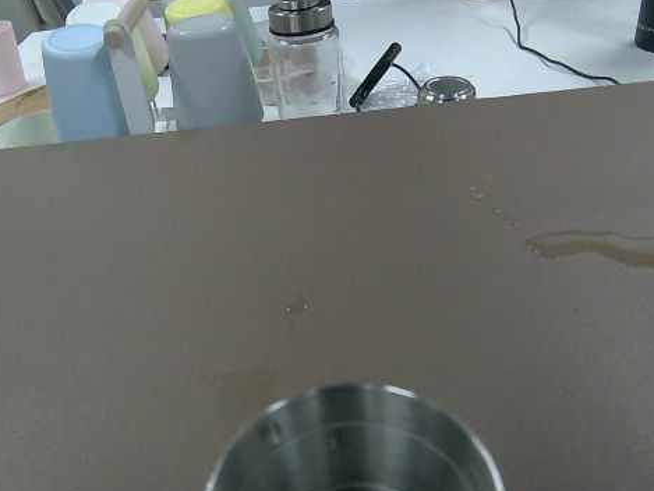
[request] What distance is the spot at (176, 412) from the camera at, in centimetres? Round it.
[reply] Around 27 centimeters.
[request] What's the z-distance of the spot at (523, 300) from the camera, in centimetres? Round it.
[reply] Around 30 centimeters.
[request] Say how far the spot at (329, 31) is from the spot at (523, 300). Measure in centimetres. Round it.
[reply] Around 30 centimeters.
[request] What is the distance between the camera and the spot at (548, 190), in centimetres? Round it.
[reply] Around 38 centimeters.
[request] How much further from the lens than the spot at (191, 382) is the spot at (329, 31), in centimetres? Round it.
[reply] Around 23 centimeters.
